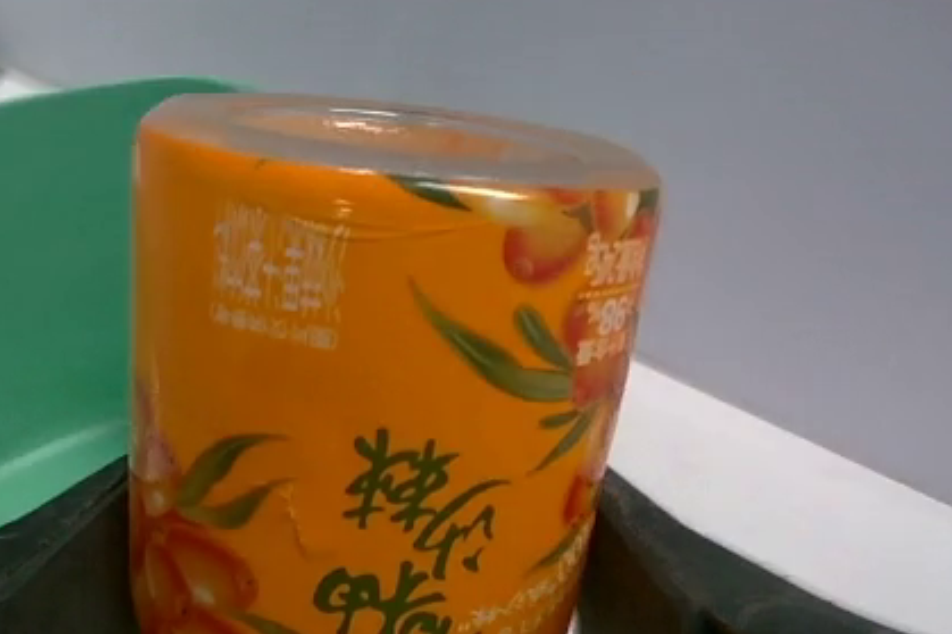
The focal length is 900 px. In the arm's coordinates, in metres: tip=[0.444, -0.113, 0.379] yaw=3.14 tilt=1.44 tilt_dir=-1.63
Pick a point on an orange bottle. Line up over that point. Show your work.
Orange bottle: pixel (371, 437)
Going straight down, the gripper lands at: (364, 474)
Offset right in the image ≈ -0.018 m
Offset up in the image ≈ -0.021 m, ignoring height (the point only appears above the landing spot because of the viewpoint)
Image right, in the arm's axes = (cos(yaw), sin(yaw)) = (cos(3.14), sin(3.14)) = (-1.000, 0.002)
Image up, in the arm's axes = (-sin(yaw), cos(yaw)) = (-0.002, -1.000)
Move = offset right * image right + offset up * image up = -0.018 * (-1.000, 0.002) + (-0.021) * (-0.002, -1.000) = (0.018, 0.021) m
Goal = tip + move = (0.444, -0.113) + (0.018, 0.021) = (0.462, -0.092) m
Distance to move = sqrt(0.018^2 + 0.021^2) = 0.028 m
Already lined up (within 0.02 m)? 0.028 >= 0.02, so no
